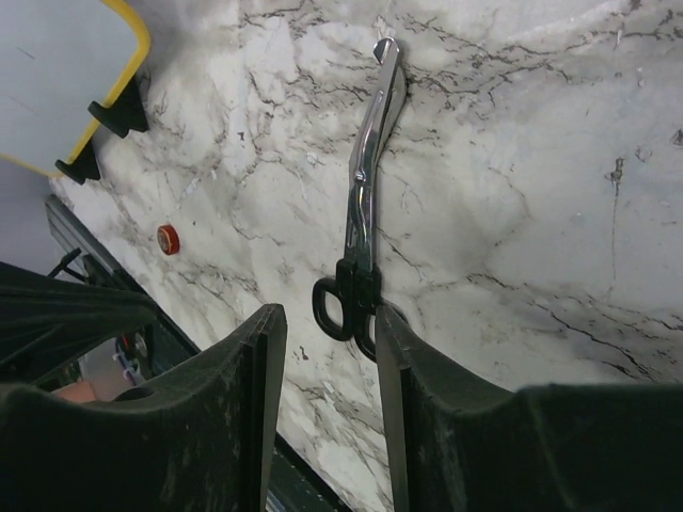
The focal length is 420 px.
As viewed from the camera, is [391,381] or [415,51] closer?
[391,381]

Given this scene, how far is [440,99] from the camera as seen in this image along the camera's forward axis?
0.153 m

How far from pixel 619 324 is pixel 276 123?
0.178 meters

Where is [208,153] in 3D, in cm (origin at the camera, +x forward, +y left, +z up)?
(27.7, 9.1, 7.1)

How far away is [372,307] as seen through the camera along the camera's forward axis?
202 mm

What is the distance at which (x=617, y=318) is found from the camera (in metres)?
0.131

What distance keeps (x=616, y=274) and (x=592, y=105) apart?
0.051m

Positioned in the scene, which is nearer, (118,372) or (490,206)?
(490,206)

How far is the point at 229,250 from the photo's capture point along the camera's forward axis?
293 mm

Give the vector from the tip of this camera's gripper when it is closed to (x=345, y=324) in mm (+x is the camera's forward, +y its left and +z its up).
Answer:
(69, -6, -15)

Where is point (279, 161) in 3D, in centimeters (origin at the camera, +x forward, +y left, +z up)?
(22.8, 3.6, 5.3)

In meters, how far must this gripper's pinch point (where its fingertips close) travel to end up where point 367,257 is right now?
0.052

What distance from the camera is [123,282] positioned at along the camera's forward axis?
484 mm

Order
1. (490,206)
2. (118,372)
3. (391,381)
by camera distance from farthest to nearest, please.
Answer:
(118,372) → (490,206) → (391,381)

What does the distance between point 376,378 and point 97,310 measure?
139 millimetres

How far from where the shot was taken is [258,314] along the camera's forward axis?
0.431 feet

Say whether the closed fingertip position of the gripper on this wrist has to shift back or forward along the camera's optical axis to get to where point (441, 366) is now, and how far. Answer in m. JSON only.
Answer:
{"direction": "back", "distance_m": 0.061}

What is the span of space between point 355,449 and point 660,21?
240 millimetres

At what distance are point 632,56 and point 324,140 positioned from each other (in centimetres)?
12.4

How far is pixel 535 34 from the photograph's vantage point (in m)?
0.125

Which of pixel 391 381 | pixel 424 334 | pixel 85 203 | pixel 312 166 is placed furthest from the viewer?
pixel 85 203

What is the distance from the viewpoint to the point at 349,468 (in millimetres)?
262

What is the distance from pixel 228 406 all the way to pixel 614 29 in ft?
0.443

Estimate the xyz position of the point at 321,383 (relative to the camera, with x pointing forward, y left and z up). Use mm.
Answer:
(257, 14, -77)

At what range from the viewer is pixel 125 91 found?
12.48 inches

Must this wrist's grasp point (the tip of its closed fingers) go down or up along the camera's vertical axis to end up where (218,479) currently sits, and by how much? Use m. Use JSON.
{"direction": "down", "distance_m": 0.019}
